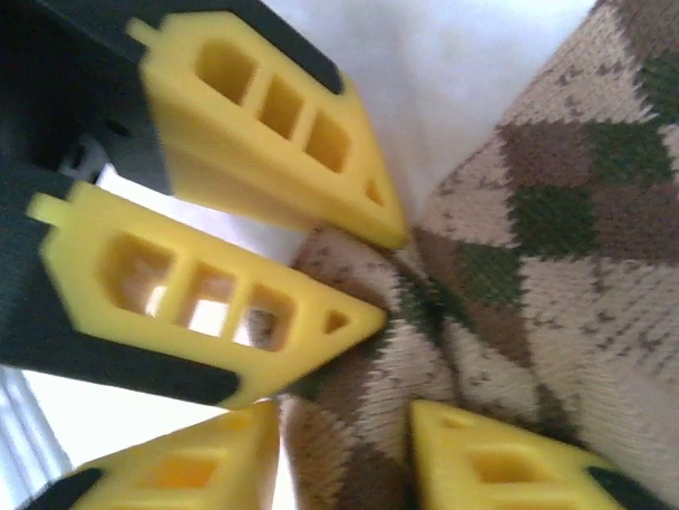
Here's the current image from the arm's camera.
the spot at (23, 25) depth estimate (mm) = 66
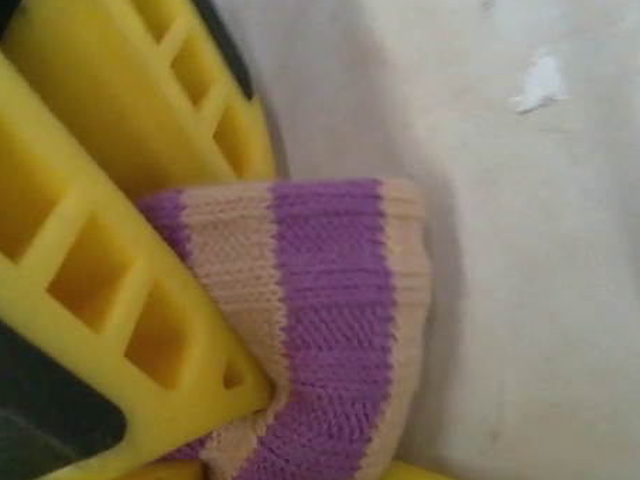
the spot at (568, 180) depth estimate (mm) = 79
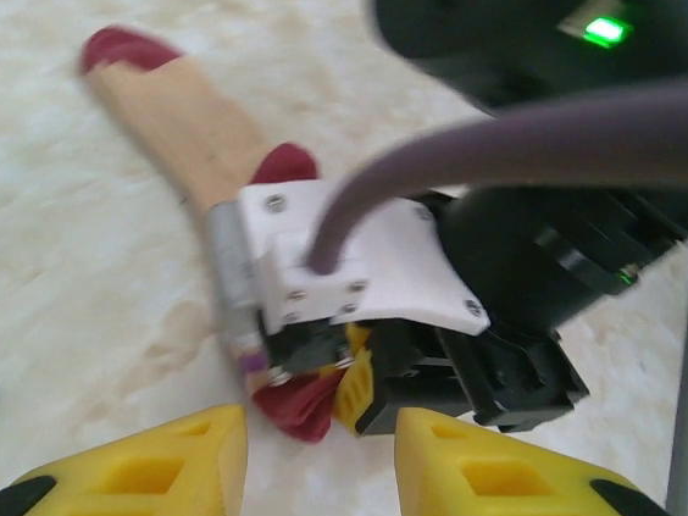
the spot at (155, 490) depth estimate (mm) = 72
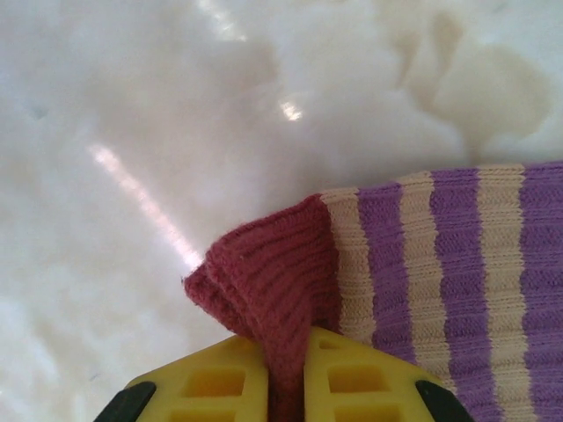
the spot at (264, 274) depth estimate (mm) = 73
